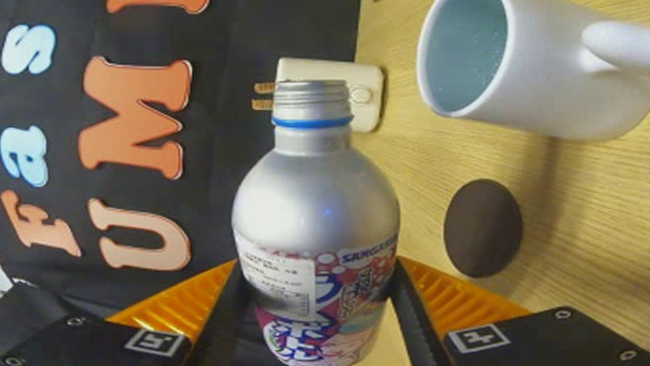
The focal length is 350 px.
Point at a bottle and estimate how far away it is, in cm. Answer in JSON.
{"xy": [314, 206], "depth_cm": 10.4}
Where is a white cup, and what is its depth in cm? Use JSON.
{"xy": [533, 65], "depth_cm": 9.7}
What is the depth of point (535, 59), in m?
0.10
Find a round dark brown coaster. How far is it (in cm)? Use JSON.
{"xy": [485, 211], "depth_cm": 24.4}
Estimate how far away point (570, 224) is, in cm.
15.3
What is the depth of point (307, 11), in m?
0.76
